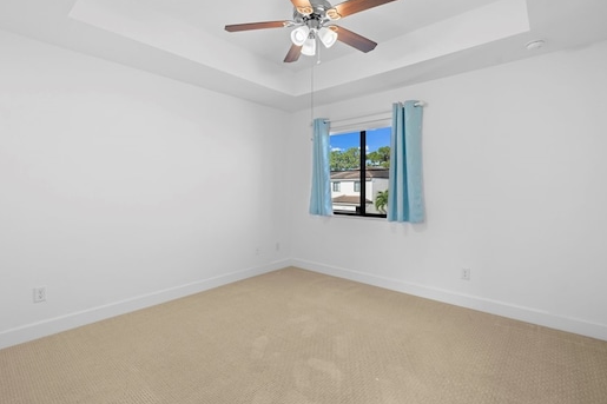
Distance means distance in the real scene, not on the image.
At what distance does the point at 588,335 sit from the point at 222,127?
155 inches

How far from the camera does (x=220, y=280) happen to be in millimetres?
3941

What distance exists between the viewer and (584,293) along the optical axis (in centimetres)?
277

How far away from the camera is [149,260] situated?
10.8 ft

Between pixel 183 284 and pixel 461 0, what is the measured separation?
11.9 ft

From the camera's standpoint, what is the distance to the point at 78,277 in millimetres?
2789

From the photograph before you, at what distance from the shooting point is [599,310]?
107 inches

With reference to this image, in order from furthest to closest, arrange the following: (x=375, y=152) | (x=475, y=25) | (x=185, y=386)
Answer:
(x=375, y=152)
(x=475, y=25)
(x=185, y=386)

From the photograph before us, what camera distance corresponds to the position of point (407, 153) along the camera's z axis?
355 cm

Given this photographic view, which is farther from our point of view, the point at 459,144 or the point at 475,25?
the point at 459,144

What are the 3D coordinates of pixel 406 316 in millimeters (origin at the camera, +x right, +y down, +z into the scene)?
(924, 1029, 3103)

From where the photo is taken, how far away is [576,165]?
108 inches

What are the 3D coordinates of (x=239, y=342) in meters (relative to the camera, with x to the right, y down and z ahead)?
(-0.49, 1.06, 2.56)

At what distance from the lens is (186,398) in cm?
189

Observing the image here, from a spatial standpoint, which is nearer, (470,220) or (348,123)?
(470,220)

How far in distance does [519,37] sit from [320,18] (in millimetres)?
1526

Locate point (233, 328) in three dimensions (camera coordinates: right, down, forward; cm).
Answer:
(-59, 105, 282)

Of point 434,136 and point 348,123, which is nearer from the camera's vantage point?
point 434,136

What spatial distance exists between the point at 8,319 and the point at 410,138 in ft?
12.5

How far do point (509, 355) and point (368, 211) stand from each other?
218 centimetres

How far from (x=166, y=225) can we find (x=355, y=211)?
2309 millimetres

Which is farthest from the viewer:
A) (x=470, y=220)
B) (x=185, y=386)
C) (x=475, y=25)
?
(x=470, y=220)

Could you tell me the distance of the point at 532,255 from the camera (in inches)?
118
